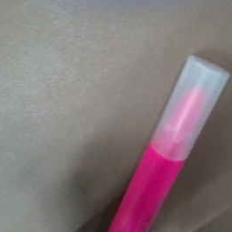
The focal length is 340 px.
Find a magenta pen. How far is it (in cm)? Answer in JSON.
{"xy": [142, 214], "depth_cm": 14.0}
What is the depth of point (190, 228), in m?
0.150
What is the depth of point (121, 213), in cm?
14.4
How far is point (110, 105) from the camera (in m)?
0.131
